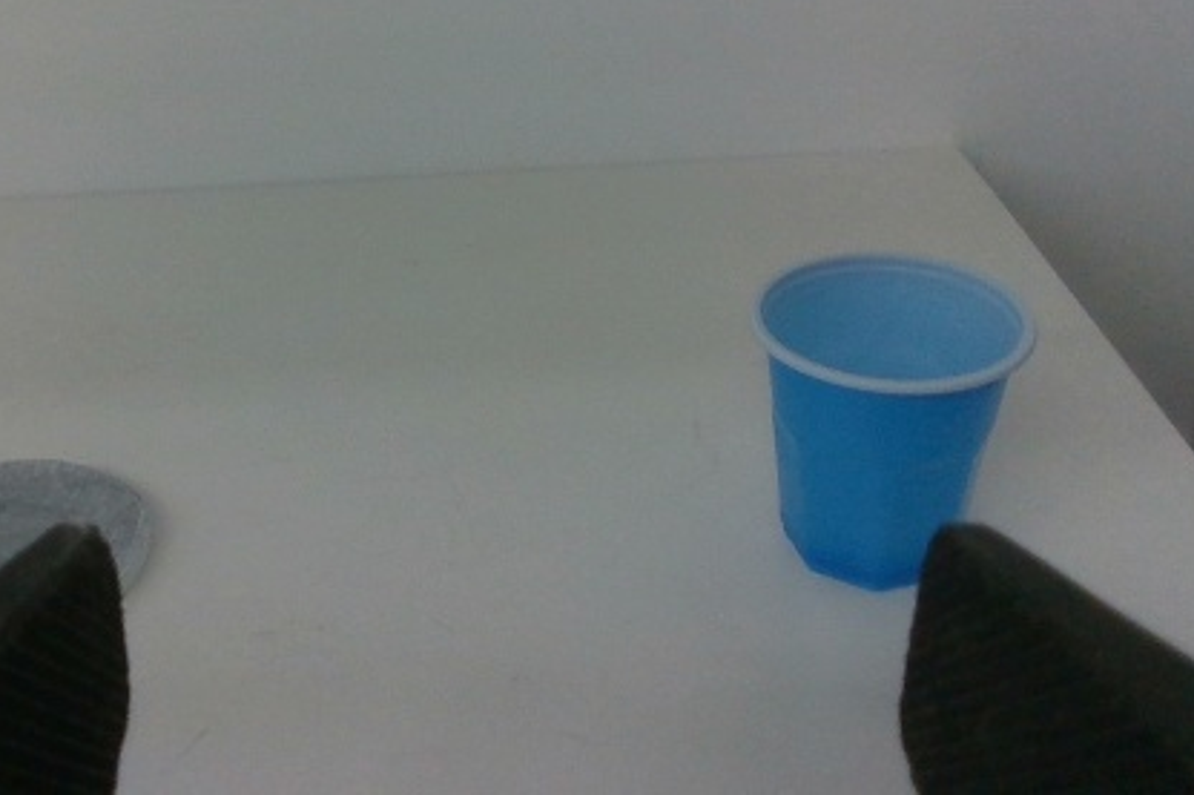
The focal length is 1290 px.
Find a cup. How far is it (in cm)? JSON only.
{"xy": [896, 337], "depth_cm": 36.7}
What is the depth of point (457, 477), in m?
0.421
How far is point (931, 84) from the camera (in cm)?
61.6
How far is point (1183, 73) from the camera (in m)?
0.608
